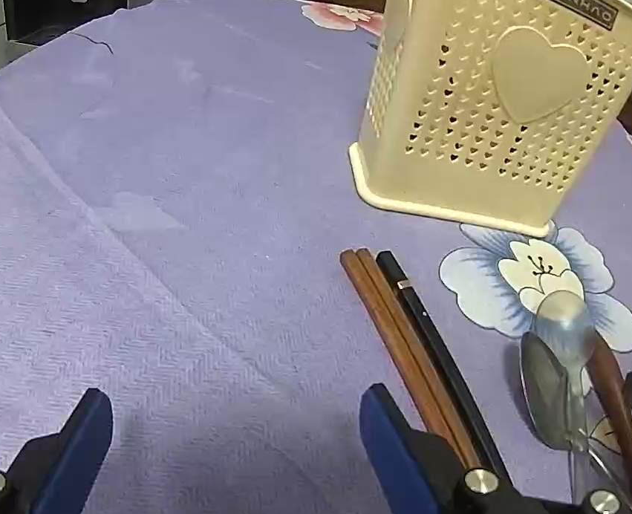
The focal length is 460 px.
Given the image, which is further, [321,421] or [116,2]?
[116,2]

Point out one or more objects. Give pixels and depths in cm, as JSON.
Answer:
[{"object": "bench", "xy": [106, 234], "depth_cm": 19.4}]

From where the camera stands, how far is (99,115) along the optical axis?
0.858 ft

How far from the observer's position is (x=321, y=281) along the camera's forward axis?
202 millimetres

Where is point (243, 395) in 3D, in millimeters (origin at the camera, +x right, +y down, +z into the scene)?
(-25, 49, 155)

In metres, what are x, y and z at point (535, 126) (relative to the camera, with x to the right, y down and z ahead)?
(0.118, -0.068, 0.214)

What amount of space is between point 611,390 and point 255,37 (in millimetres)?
401

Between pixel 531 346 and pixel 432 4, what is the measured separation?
0.150m

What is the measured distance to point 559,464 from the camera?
161mm

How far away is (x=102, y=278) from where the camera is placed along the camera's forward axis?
0.176m

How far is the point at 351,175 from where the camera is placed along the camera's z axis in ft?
0.869

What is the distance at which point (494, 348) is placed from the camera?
0.198 m

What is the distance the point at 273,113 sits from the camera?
29.9cm

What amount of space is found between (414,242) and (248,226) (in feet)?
0.286

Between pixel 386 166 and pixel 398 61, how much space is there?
57 millimetres

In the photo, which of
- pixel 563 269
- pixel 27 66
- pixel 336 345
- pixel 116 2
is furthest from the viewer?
pixel 116 2

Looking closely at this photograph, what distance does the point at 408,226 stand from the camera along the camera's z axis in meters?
0.245

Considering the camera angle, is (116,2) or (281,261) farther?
(116,2)
